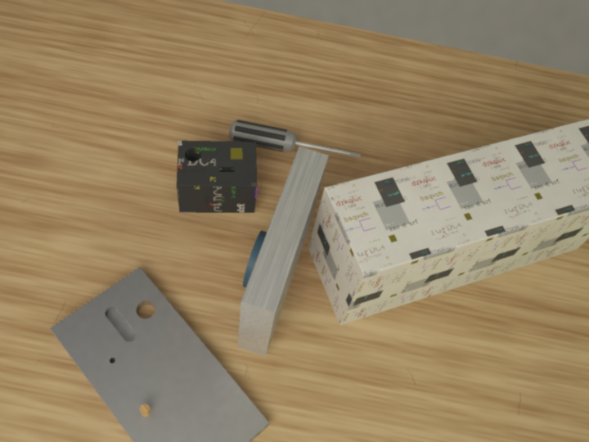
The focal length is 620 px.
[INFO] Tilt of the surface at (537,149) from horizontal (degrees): 0
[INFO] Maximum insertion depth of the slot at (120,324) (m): 0.008
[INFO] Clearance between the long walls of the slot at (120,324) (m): 0.010
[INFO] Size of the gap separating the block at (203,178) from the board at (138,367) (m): 0.063
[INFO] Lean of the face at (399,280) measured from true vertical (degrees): 0
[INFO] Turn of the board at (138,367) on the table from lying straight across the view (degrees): 48
